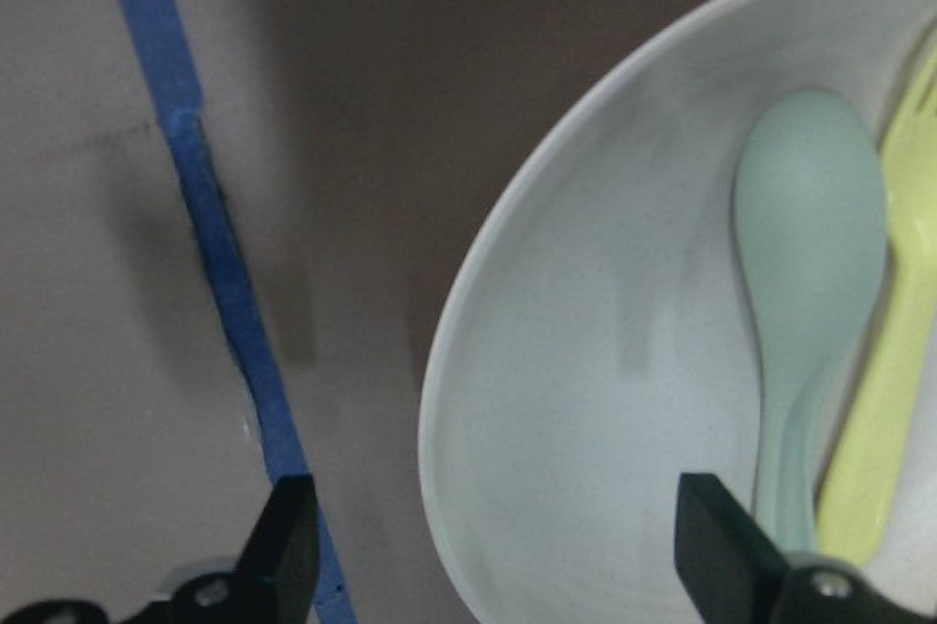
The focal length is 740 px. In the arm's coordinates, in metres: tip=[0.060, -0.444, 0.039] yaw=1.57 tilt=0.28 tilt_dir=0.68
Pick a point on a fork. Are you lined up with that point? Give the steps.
Fork: pixel (858, 490)
Where the gripper would land: (470, 428)
Error right in the image ≈ 0.109 m
Error up in the image ≈ -0.030 m
Image right, in the arm's axes = (cos(yaw), sin(yaw)) = (cos(1.57), sin(1.57)) = (0.001, 1.000)
Image up, in the arm's axes = (-sin(yaw), cos(yaw)) = (-1.000, 0.001)
Move = error right * image right + error up * image up = 0.109 * (0.001, 1.000) + (-0.030) * (-1.000, 0.001) = (0.030, 0.109) m
Goal = tip + move = (0.060, -0.444) + (0.030, 0.109) = (0.090, -0.335) m
Length of the move = sqrt(0.030^2 + 0.109^2) = 0.113 m
Lined up (within 0.02 m)? 0.113 >= 0.02, so no
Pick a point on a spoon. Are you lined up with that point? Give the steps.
Spoon: pixel (808, 190)
Where the gripper would land: (470, 428)
Error right in the image ≈ 0.079 m
Error up in the image ≈ 0.056 m
Image right, in the arm's axes = (cos(yaw), sin(yaw)) = (cos(1.57), sin(1.57)) = (0.001, 1.000)
Image up, in the arm's axes = (-sin(yaw), cos(yaw)) = (-1.000, 0.001)
Move = error right * image right + error up * image up = 0.079 * (0.001, 1.000) + 0.056 * (-1.000, 0.001) = (-0.056, 0.079) m
Goal = tip + move = (0.060, -0.444) + (-0.056, 0.079) = (0.004, -0.365) m
Length of the move = sqrt((-0.056)^2 + 0.079^2) = 0.097 m
Lined up (within 0.02 m)? 0.097 >= 0.02, so no
